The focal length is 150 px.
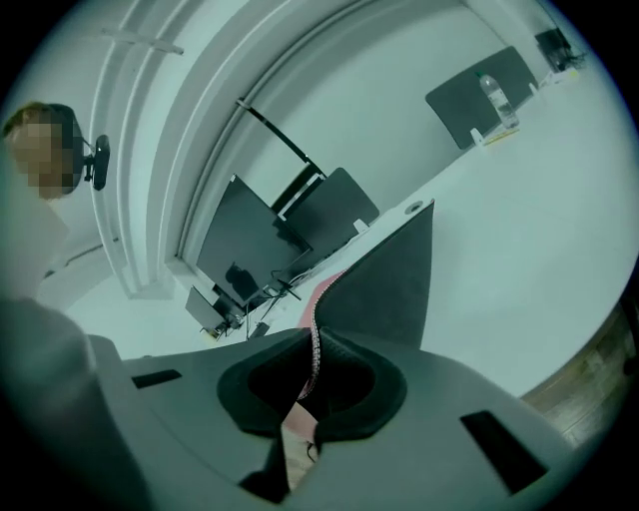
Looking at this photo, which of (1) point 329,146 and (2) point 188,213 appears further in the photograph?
(2) point 188,213

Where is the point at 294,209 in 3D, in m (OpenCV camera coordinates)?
(-0.153, -0.271, 0.932)

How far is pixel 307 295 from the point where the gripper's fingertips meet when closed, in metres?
0.439

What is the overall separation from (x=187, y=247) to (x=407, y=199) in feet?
6.572

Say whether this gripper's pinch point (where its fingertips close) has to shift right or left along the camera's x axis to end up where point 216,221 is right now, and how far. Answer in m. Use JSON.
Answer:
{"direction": "left", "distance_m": 0.404}

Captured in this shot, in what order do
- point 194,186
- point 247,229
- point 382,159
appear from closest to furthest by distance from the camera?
point 247,229 < point 382,159 < point 194,186

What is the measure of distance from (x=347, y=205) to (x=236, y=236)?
0.451m

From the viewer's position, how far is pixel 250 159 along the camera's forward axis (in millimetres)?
840

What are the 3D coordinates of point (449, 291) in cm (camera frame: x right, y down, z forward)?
(17.8, 5.4, 16.3)

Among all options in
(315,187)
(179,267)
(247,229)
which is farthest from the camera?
(179,267)

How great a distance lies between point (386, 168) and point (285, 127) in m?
0.612

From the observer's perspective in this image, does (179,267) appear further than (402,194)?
Yes

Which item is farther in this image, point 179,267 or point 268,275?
point 179,267

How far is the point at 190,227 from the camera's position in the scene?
1234 mm

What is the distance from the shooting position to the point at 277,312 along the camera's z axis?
61.8 cm

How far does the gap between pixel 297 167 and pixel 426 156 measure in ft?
2.346

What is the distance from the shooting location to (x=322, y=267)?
0.637 meters

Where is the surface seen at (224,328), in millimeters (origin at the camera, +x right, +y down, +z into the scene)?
(-911, 749, 1238)

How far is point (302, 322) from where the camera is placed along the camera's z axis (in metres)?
0.402

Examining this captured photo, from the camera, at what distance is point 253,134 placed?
76.2 centimetres

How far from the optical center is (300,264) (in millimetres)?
742

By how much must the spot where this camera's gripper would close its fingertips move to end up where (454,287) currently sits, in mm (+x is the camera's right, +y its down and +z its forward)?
(192, -4, 54)

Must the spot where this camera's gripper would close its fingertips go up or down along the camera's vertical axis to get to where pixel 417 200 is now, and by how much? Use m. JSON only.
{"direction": "up", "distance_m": 0.226}

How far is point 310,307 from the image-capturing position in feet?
1.451

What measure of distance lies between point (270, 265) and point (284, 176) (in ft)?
1.906

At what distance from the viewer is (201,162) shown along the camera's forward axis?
84.2cm

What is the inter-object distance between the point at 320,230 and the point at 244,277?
1.380 ft
